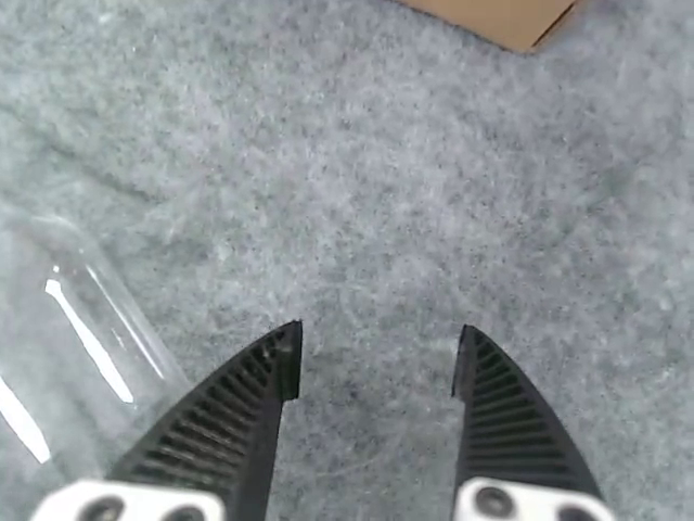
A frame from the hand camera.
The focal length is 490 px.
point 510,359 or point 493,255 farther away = Point 493,255
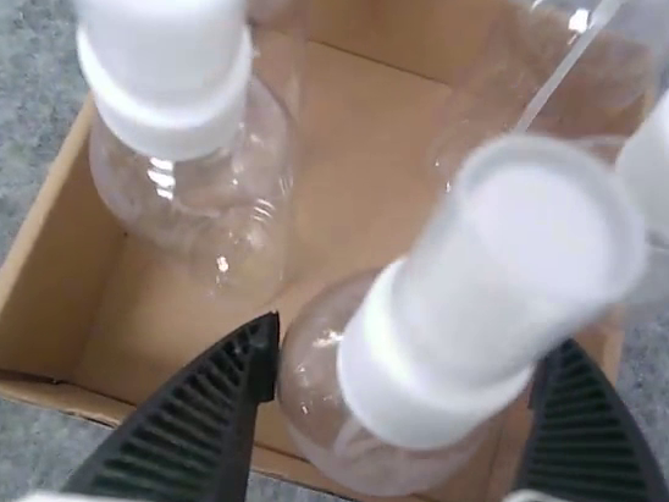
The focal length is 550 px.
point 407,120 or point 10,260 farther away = Point 407,120
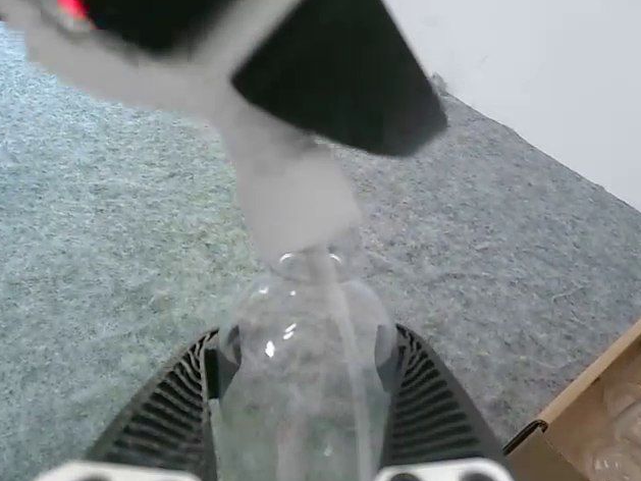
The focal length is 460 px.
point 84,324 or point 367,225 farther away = Point 367,225
